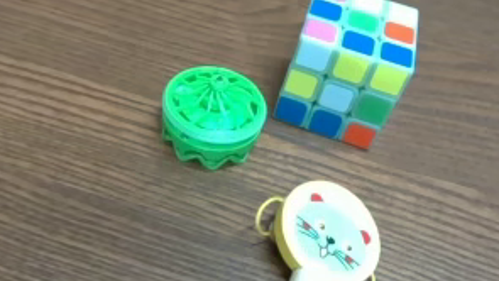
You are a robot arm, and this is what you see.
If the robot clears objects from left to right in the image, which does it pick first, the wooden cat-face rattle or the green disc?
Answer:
The green disc.
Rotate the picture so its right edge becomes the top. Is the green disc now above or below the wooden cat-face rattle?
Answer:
Below.
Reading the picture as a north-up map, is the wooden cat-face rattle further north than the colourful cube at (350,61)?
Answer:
No.
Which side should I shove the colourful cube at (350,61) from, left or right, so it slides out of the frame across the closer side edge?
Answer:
Left.
